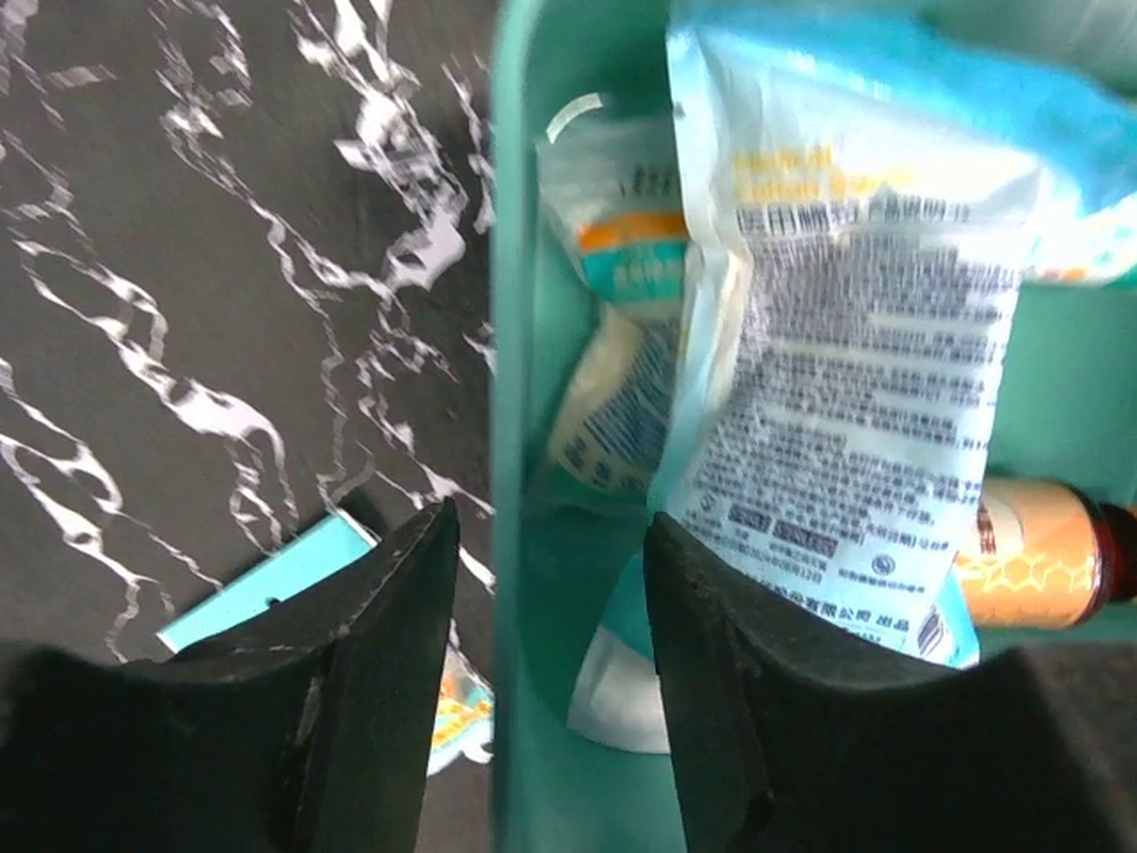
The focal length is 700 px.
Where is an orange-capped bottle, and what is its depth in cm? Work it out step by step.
Location: (1049, 555)
Edges: (1045, 482), (1045, 626)
Size in the image = 626 - 482 = 144 px
Actual size ≈ 4.0 cm
Distance = focal length · actual size / size in the image = 700 · 4.0 / 144 = 19.4 cm
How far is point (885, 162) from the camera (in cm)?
11.7
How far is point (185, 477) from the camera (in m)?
0.215
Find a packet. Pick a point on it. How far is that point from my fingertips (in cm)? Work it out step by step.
Where the fingertips would meet: at (547, 520), depth ≈ 14.9 cm
Packet: at (606, 169), depth ≈ 16.0 cm
Ahead = object depth - fingertip depth = 16.0 - 14.9 = 1.1 cm
Right of the fingertips ≈ 1.3 cm
Down from the fingertips ≈ -7.9 cm
Distance = √(ahead² + right² + down²) = √(1.1² + 1.3² + (-7.9)²) = 8.1 cm
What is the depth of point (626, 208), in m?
0.162
